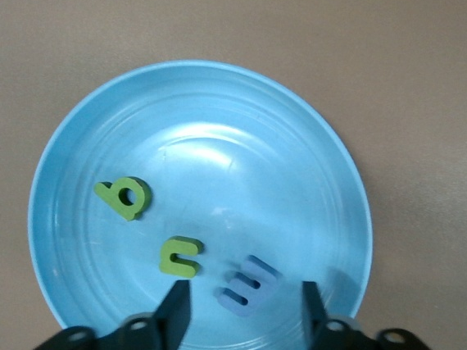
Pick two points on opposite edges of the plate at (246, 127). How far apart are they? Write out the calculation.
Real size ≈ 19.4 cm
Edge pixels: (28, 220), (371, 220)
Size in the image = 371 − 28 = 343 px
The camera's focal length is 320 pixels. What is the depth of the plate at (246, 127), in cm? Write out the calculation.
Depth = focal length × real size ÷ size in the image = 320 × 19.4 ÷ 343 = 18.1 cm
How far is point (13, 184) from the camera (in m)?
0.208
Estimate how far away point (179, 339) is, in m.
0.141
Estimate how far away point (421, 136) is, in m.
0.183
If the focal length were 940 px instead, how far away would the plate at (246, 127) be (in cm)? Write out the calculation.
Depth = focal length × real size ÷ size in the image = 940 × 19.4 ÷ 343 = 53.2 cm
